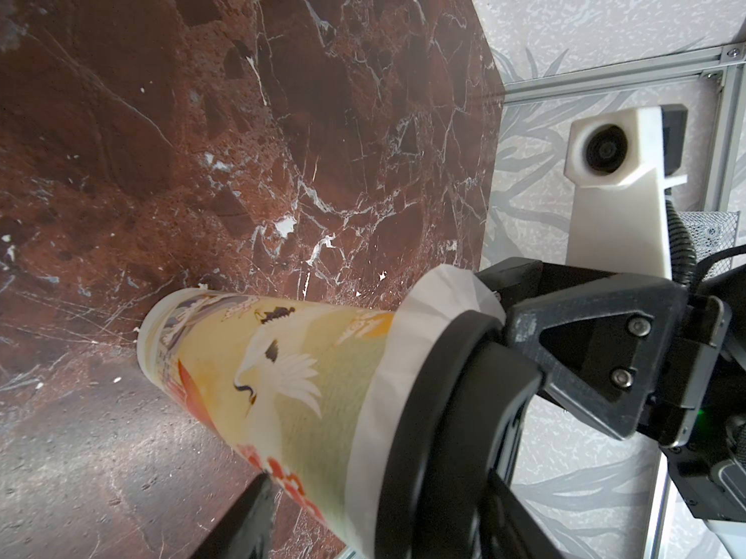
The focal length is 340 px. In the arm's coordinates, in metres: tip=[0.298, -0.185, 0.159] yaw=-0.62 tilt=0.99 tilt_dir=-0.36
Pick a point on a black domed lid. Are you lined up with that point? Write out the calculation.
Black domed lid: pixel (435, 441)
Going straight down, the gripper lands at: (188, 390)
Offset right in the image ≈ 0.000 m
Offset up in the image ≈ 0.023 m (as if seen from straight overhead; perspective puts the point's pixel below the landing spot)
Image right, in the arm's axes = (cos(yaw), sin(yaw)) = (cos(-0.62), sin(-0.62)) = (0.814, -0.581)
Image up, in the arm's axes = (-sin(yaw), cos(yaw)) = (0.581, 0.814)
Move = offset right × image right + offset up × image up = 0.000 × (0.814, -0.581) + 0.023 × (0.581, 0.814) = (0.013, 0.019) m
Goal = tip + move = (0.298, -0.185) + (0.013, 0.019) = (0.311, -0.166) m
Distance to move = √(0.013² + 0.019²) = 0.023 m
Lined up (within 0.02 m)? 0.023 ≥ 0.02, so no
